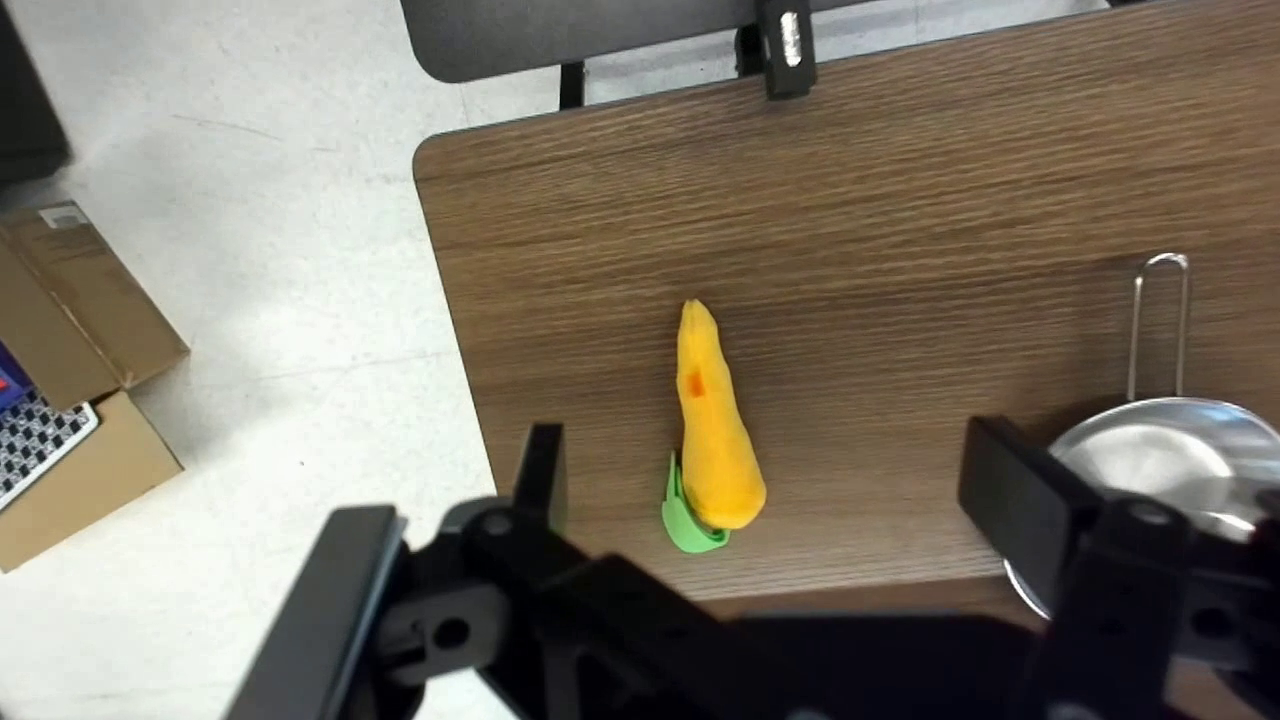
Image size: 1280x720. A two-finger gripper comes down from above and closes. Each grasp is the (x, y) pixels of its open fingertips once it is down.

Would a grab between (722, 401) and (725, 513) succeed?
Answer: No

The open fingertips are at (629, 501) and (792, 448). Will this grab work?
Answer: Yes

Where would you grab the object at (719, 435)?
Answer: [[659, 448], [788, 469]]

